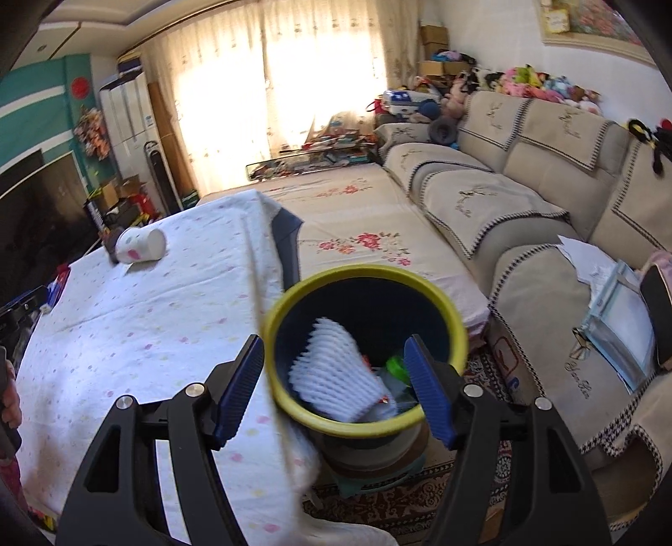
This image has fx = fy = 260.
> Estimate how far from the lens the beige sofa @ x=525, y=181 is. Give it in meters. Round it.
1.0 metres
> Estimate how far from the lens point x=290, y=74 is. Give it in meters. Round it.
2.0 metres
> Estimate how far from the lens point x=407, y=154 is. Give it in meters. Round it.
1.5 metres
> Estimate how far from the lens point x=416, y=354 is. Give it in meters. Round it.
0.1 metres
